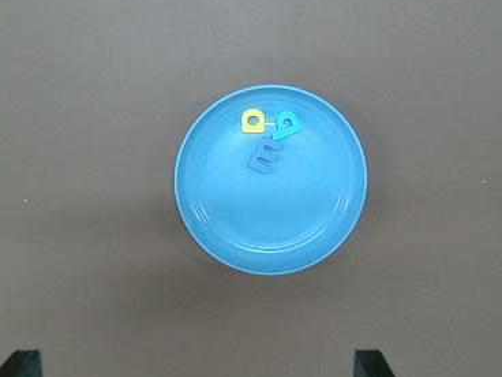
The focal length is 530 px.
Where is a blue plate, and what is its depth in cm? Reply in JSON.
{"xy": [270, 193], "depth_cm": 56.2}
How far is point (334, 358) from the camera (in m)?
0.596
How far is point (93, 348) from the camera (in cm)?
59.0
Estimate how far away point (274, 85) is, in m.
0.556
